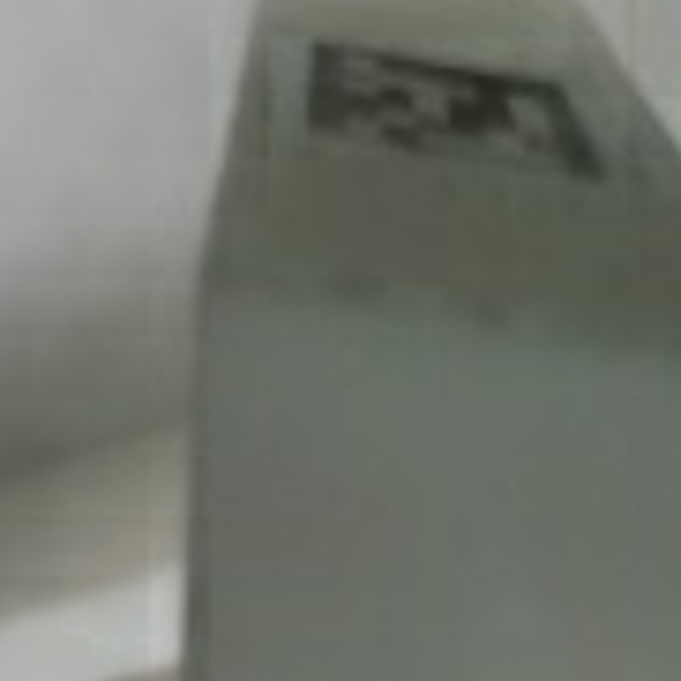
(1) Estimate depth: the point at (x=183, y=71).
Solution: About 148 mm.
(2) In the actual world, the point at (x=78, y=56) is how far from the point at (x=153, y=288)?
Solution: Close to 19 mm.
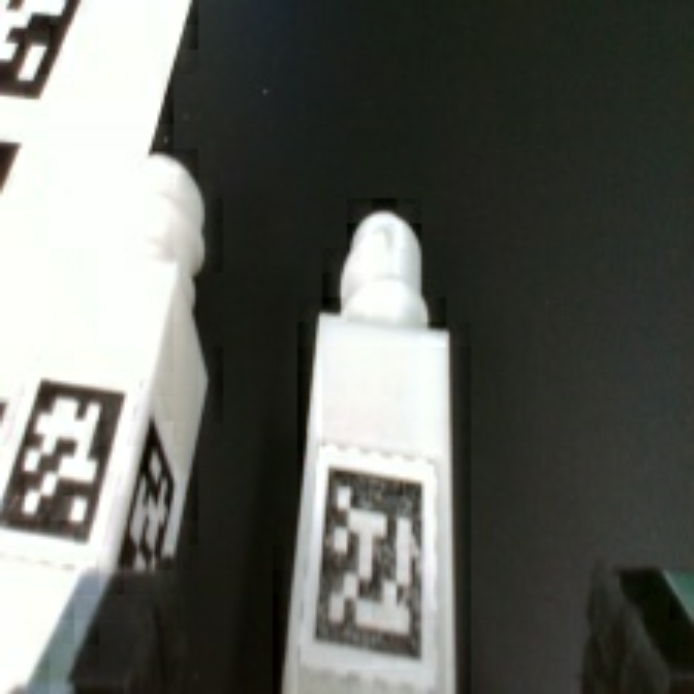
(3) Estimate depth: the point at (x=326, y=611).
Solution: About 89 mm.
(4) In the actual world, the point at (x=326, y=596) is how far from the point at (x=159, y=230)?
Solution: Close to 77 mm.
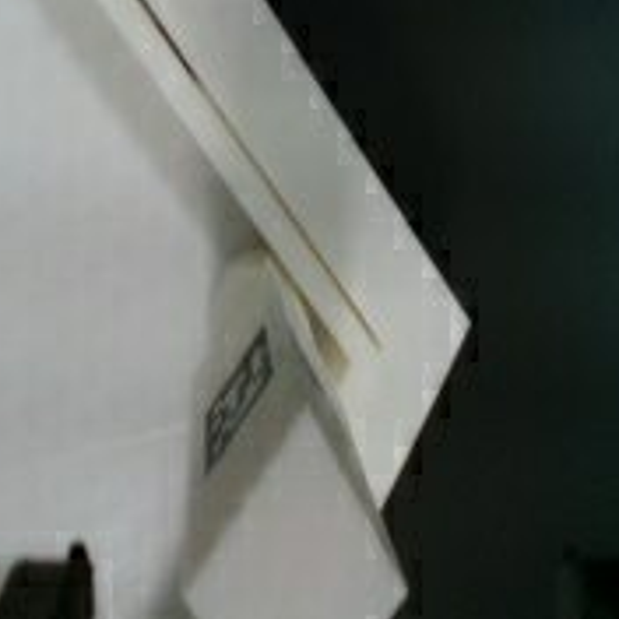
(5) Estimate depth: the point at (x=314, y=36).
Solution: About 177 mm.
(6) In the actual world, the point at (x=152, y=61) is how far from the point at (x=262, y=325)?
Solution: Close to 50 mm.
